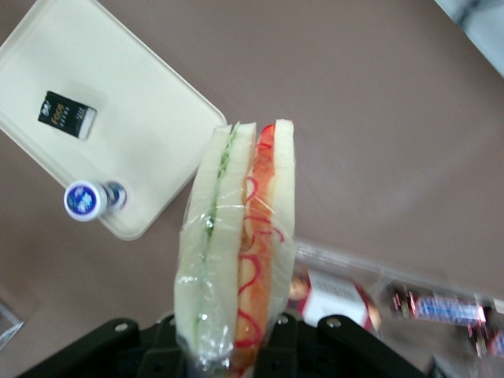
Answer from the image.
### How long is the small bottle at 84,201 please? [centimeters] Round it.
9 centimetres.

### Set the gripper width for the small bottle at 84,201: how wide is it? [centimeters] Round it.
5 centimetres.

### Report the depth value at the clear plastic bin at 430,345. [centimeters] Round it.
48 centimetres.

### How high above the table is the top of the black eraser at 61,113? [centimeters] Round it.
4 centimetres.

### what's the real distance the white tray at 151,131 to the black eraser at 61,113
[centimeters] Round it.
14 centimetres.

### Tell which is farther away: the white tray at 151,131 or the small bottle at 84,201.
The white tray.

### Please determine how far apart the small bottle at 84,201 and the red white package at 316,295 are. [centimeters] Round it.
34 centimetres.

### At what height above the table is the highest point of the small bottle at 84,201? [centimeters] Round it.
8 centimetres.

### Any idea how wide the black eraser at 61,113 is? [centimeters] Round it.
5 centimetres.

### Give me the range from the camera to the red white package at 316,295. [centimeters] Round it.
38 centimetres.

